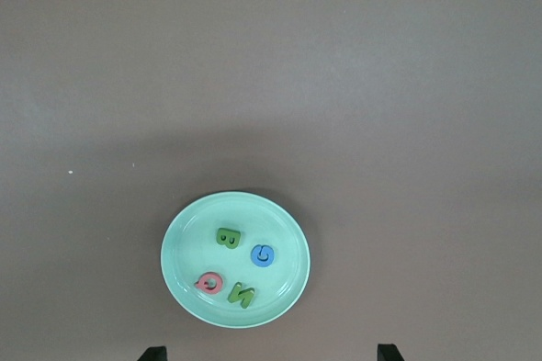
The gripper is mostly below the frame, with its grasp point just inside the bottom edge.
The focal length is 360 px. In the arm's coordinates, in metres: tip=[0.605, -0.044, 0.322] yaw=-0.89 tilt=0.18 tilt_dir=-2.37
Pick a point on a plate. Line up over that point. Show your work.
Plate: at (235, 254)
Going straight down, the gripper lands at: (280, 196)
Error right in the picture ~ -0.065 m
Error up in the picture ~ -0.081 m
Picture right, in the arm's axes = (cos(yaw), sin(yaw)) = (cos(-0.89), sin(-0.89)) = (0.629, -0.777)
Picture up, in the arm's axes = (-sin(yaw), cos(yaw)) = (0.777, 0.629)
Move = error right * picture right + error up * picture up = -0.065 * (0.629, -0.777) + (-0.081) * (0.777, 0.629) = (-0.104, 0.000) m
Target = tip + move = (0.605, -0.044) + (-0.104, 0.000) = (0.501, -0.044) m
Distance to move = sqrt((-0.104)**2 + 0.000**2) = 0.104 m
Already lined up (within 0.02 m)? 0.104 >= 0.02, so no
